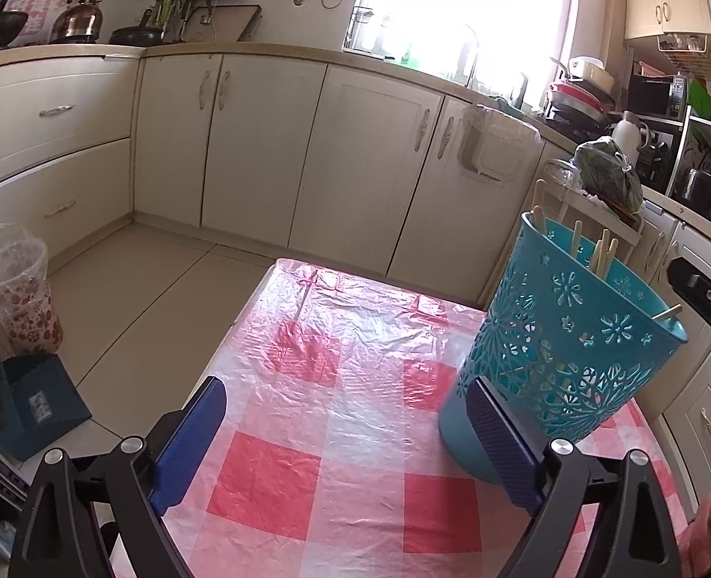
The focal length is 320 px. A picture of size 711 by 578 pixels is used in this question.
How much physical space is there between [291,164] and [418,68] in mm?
870

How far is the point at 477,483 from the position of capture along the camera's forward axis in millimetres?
178

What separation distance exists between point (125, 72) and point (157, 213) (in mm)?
613

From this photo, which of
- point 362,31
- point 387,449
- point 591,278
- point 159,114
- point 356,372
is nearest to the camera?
point 591,278

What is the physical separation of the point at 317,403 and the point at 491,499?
0.470ft

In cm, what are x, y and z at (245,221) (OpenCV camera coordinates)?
(-40.1, -24.8, 108.7)

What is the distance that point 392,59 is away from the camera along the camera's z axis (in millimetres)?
1212

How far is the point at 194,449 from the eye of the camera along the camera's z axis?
81mm

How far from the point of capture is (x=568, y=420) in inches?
5.14

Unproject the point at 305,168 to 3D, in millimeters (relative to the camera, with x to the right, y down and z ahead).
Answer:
(-161, -392, 965)

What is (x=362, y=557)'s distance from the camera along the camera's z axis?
0.12 metres

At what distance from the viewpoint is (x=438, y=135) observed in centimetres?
86.5

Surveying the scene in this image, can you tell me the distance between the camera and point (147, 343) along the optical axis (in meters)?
0.68

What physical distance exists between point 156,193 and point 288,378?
1.20 m

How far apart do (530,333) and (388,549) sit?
0.14m

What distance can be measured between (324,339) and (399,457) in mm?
116

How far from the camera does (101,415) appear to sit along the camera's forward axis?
474 mm

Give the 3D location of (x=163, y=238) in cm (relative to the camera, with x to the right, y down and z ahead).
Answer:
(-77.1, -20.5, 109.2)

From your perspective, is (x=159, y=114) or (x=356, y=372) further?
(x=159, y=114)

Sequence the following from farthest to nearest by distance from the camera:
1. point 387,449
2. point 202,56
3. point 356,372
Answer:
1. point 202,56
2. point 356,372
3. point 387,449

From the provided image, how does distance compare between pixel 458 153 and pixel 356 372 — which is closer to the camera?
pixel 356 372

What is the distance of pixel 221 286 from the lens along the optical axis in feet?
3.17

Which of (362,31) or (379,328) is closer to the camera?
(379,328)
